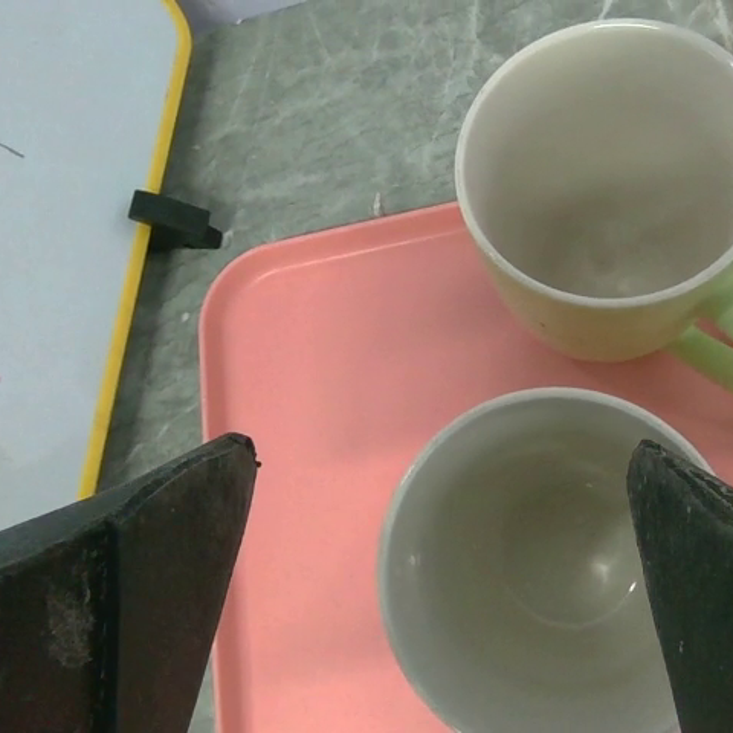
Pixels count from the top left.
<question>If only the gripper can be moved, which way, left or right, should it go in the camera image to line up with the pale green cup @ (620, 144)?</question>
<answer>Right</answer>
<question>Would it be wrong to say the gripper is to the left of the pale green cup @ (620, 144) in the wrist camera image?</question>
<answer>No</answer>
